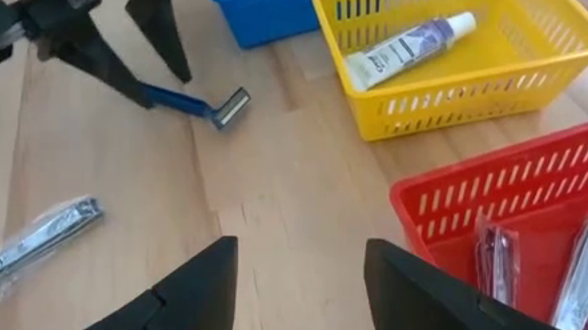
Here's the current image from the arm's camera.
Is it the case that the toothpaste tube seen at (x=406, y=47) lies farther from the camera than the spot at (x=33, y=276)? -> Yes.
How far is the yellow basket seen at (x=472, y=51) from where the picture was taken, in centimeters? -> Estimated at 33.5 centimeters.
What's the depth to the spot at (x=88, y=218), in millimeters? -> Maybe 265 millimeters.
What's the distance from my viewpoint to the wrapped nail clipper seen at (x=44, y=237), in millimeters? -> Looks like 259 millimeters.
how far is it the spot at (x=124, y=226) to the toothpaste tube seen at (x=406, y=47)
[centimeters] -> Estimated: 23.4 centimeters.
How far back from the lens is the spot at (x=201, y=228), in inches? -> 10.5 inches from the camera.
